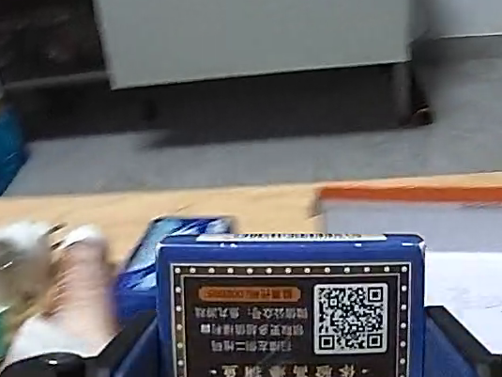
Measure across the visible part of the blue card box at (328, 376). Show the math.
Real size ≈ 4.5 cm
Endpoints: (163, 376), (421, 376)
Size in pixels = 421 - 163 = 258 px
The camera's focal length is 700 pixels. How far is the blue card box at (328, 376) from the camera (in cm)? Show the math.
Depth = focal length · real size / size in pixels = 700 · 4.5 / 258 = 12.2 cm
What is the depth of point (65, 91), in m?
1.784
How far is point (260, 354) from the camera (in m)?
0.116
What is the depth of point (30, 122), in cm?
167.7
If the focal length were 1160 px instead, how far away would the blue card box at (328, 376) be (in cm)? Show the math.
Depth = focal length · real size / size in pixels = 1160 · 4.5 / 258 = 20.2 cm
